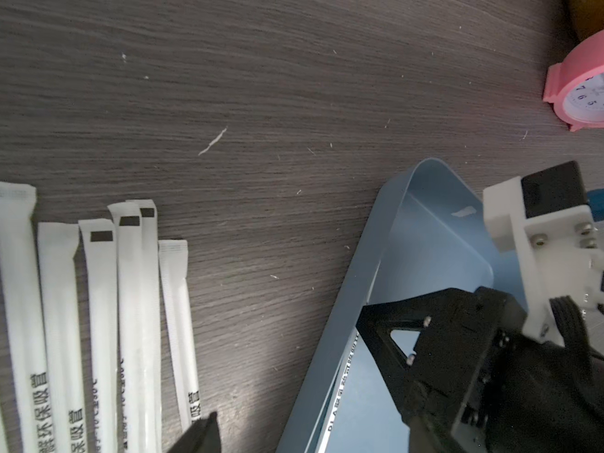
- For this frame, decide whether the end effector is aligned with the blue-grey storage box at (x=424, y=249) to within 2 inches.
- no
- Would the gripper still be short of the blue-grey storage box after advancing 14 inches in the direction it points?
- no
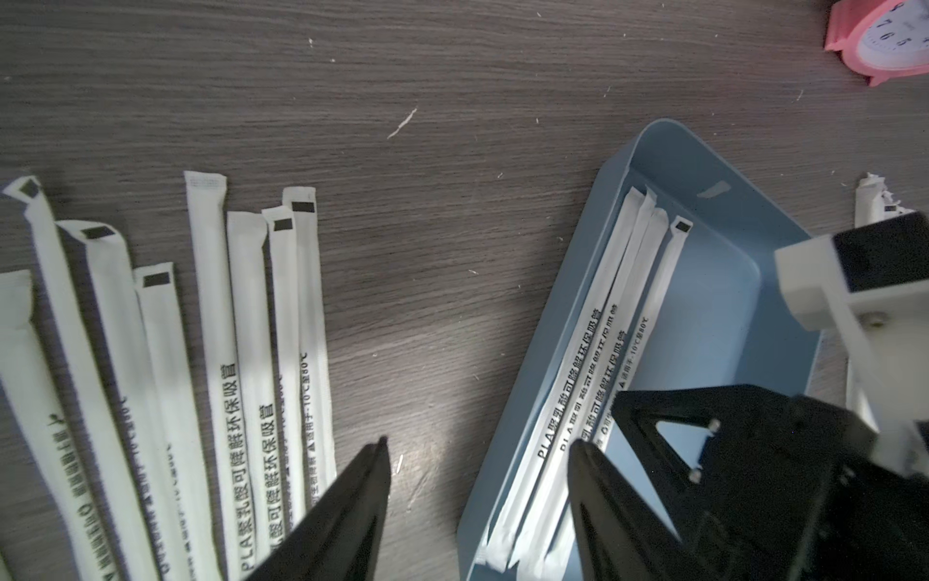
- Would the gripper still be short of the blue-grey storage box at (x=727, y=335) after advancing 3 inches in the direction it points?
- yes
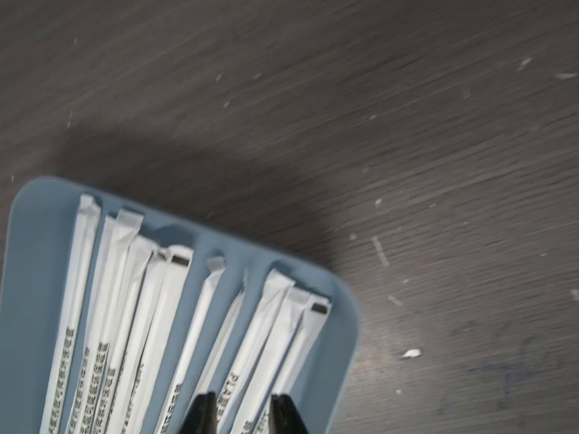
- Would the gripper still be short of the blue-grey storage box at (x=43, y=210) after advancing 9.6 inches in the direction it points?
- no
